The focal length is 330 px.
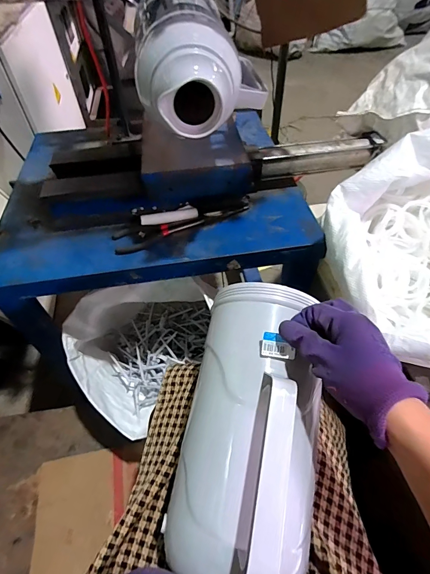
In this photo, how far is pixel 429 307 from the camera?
506mm

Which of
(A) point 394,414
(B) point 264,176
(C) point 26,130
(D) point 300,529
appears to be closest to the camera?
(A) point 394,414

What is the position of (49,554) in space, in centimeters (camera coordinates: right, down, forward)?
(-38.5, 62.2, 76.6)

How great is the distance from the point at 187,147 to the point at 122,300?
37.6 centimetres

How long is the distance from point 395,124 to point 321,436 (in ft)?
2.045

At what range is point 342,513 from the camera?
40.0 cm

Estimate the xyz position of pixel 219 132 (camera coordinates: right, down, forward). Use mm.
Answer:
(9, -318, 676)

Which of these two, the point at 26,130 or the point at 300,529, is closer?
the point at 300,529

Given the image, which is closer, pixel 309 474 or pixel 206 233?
pixel 309 474

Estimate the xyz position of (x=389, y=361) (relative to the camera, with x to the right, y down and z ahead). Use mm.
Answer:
(146, 62, 277)

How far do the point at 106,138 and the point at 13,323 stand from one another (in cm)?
74.5

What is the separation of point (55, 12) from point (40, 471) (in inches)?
73.10

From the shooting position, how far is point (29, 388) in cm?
117.1

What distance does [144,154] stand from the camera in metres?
0.627

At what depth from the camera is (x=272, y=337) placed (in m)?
0.351

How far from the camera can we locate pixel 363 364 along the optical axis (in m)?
0.278

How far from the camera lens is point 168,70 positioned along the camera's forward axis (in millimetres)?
402

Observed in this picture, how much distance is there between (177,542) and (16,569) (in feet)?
2.420

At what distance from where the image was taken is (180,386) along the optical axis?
49.0 centimetres

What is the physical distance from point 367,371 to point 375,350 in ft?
0.067

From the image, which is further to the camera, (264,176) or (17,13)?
(17,13)

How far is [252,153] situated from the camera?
2.225 feet

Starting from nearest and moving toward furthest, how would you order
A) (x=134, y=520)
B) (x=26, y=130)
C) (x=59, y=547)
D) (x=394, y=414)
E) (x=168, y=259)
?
1. (x=394, y=414)
2. (x=134, y=520)
3. (x=168, y=259)
4. (x=59, y=547)
5. (x=26, y=130)
